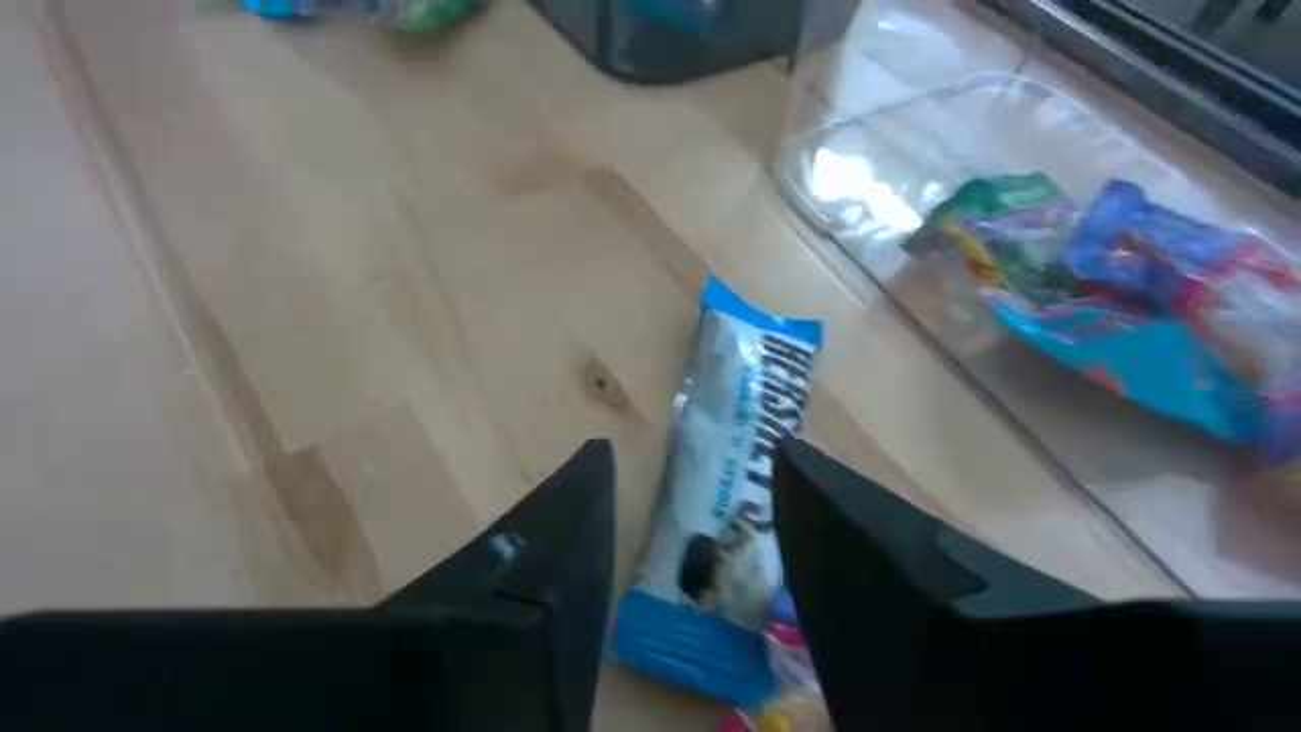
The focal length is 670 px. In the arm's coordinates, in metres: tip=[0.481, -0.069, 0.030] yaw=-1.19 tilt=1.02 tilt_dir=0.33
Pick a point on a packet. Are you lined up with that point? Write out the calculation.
Packet: at (698, 600)
Spot straight below the gripper: (693, 528)
Error right in the picture ≈ 0.001 m
Error up in the picture ≈ -0.013 m
Picture right, in the arm's axes = (cos(yaw), sin(yaw)) = (cos(-1.19), sin(-1.19)) = (0.372, -0.928)
Picture up, in the arm's axes = (-sin(yaw), cos(yaw)) = (0.928, 0.372)
Move = error right × picture right + error up × picture up = 0.001 × (0.372, -0.928) + (-0.013) × (0.928, 0.372) = (-0.012, -0.006) m
Target = tip + move = (0.481, -0.069) + (-0.012, -0.006) = (0.469, -0.075) m
Length of the move = √((-0.012)² + (-0.006)²) = 0.013 m
Lined up (within 0.02 m)? 0.013 < 0.02, so yes
